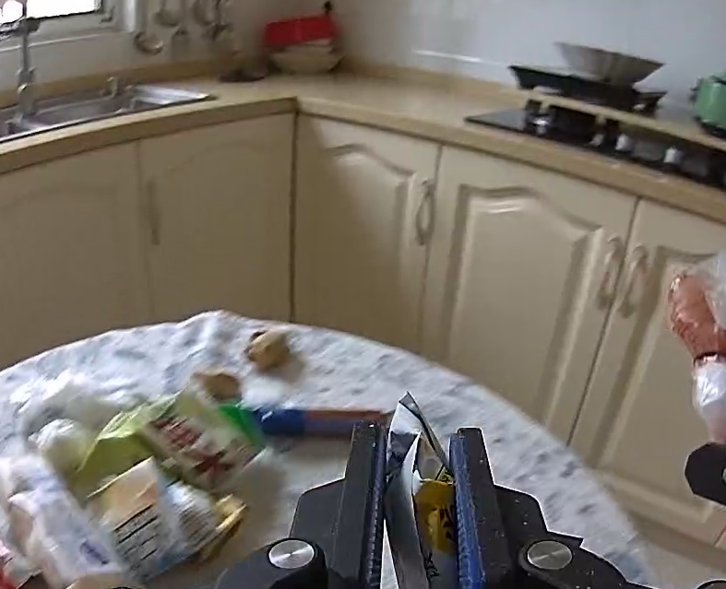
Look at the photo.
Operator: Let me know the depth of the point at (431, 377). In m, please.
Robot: 0.521 meters
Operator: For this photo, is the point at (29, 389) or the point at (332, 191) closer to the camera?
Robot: the point at (29, 389)
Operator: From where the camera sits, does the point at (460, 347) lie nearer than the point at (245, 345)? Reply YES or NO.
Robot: NO
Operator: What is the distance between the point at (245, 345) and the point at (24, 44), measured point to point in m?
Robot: 1.174 meters
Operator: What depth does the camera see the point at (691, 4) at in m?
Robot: 1.212 meters
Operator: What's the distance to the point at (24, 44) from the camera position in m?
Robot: 1.181 meters
